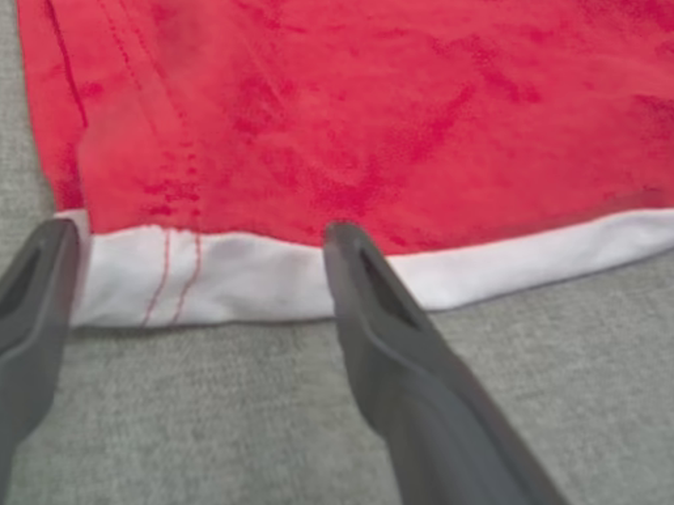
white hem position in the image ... 562,249
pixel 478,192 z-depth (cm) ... 15
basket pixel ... no basket visible
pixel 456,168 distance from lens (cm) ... 15
